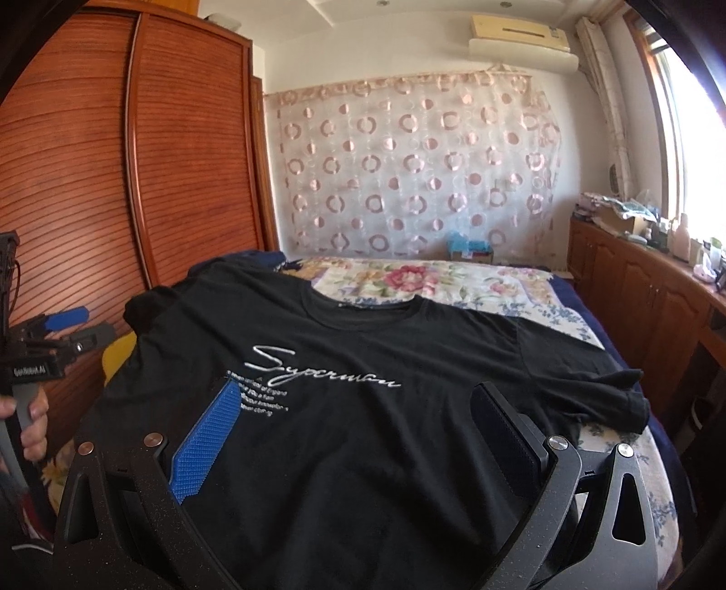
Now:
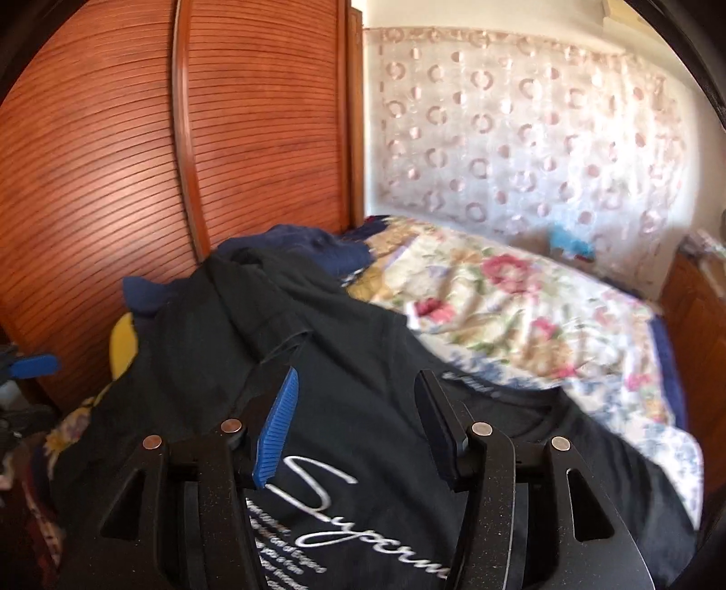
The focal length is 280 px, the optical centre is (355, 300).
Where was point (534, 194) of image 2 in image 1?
[426, 214]
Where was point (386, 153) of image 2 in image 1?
[292, 207]
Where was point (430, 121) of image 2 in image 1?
[327, 171]
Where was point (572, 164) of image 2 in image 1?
[456, 177]
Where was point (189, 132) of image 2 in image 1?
[141, 202]
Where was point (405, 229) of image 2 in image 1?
[316, 266]
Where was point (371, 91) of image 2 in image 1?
[273, 153]
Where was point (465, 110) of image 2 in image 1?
[355, 156]
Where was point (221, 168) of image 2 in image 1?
[167, 231]
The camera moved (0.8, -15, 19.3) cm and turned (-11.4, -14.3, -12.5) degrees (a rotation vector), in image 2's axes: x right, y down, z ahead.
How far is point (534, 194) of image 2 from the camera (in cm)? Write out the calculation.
In image 1: (426, 214)
Lens distortion: too large to triangulate
Estimated depth ≈ 144.3 cm
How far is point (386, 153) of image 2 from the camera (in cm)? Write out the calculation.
In image 1: (292, 207)
Lens distortion: too large to triangulate
Estimated depth ≈ 190.2 cm
